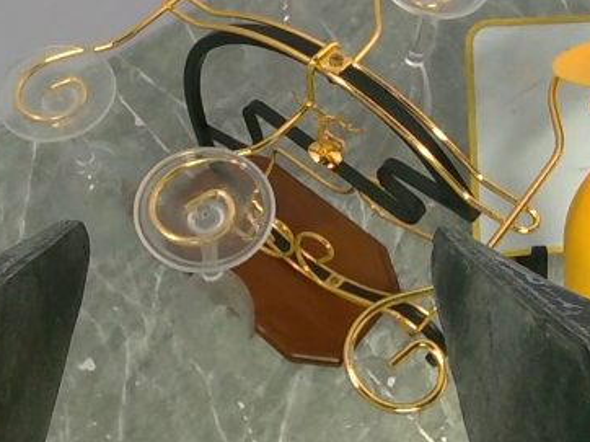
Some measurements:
> Is the spot at (152, 384) more remote from the camera than the spot at (215, 105)?
No
> Camera distance of the spot at (67, 419) in centimetres?
~53.2 cm
> Of the spot at (144, 0) and the spot at (419, 211), which one is farther from the camera?
The spot at (144, 0)
> Tell me how far into the scene the spot at (545, 49) sits, measured from the camera. Give it in centimetres.
~56.5 cm
> Can you tell how far the spot at (375, 335) is from the camera in centimetres?
~57.9 cm
> Tell me how far it is between the spot at (545, 49) and the spot at (215, 105). Give it in centimetres.
~32.8 cm
